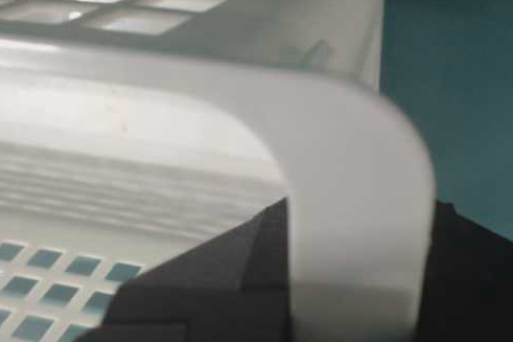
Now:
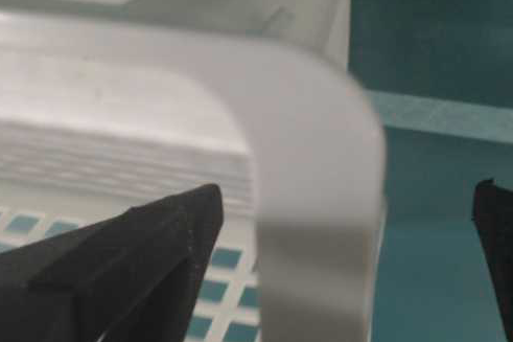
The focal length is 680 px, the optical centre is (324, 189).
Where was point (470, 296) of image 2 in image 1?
out of view
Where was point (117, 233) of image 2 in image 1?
on the gripper
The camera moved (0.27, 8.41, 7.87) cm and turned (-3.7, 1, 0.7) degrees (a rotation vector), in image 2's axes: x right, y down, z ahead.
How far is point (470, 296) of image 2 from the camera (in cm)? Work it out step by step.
Match in image 1: out of view, so can't triangulate
Depth by eye ≈ 25.1 cm
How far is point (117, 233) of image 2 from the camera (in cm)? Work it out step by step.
Match in image 1: it moves with the camera, so can't triangulate
Depth by eye ≈ 11.2 cm
